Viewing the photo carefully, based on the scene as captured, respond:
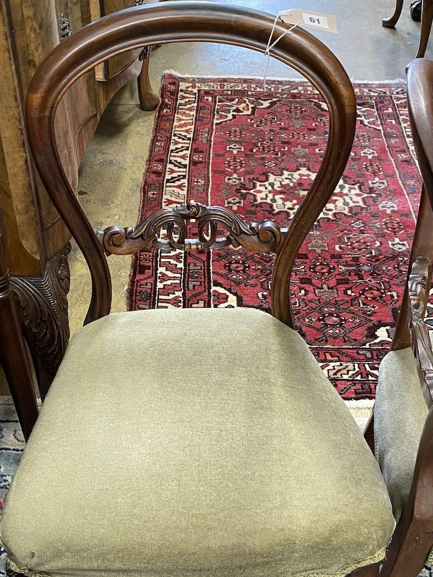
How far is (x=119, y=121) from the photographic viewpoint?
2.77m

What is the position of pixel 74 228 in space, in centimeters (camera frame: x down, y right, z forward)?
(-9, -22, 105)

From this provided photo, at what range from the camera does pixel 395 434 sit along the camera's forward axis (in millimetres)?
964

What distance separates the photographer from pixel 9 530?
0.82m

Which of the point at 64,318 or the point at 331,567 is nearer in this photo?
the point at 331,567

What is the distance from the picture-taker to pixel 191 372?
1006 mm

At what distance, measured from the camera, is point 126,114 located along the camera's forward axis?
2.81 metres

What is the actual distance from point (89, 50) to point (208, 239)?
1.04ft

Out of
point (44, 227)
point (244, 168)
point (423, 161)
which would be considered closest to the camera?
point (423, 161)

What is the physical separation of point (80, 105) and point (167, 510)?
1.26m

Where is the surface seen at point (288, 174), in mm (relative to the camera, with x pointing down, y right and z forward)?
(-398, 251, 2458)

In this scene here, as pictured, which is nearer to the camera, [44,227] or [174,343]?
[174,343]

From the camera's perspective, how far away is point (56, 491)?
2.75ft

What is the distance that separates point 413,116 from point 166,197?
5.13 ft

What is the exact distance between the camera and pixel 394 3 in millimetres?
3785

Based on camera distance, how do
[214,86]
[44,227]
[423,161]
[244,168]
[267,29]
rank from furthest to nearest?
[214,86], [244,168], [44,227], [267,29], [423,161]

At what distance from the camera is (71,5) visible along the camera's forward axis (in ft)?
5.49

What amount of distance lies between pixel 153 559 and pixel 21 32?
0.91m

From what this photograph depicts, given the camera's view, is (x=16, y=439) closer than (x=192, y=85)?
Yes

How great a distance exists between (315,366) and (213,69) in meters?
2.31

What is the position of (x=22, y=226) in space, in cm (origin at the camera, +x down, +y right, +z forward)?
(-12, -39, 137)

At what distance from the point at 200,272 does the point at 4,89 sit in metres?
0.93

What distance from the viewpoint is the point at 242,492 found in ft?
2.78
